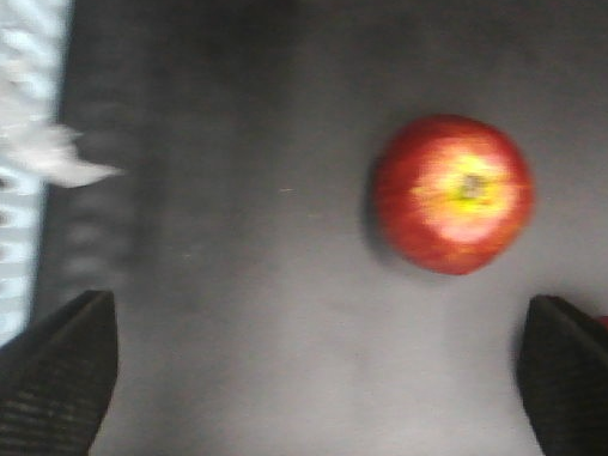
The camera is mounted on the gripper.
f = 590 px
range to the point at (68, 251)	32.4cm
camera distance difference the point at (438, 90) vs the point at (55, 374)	22.7cm
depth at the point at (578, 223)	31.2cm
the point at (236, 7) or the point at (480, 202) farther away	the point at (236, 7)
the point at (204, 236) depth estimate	32.3cm
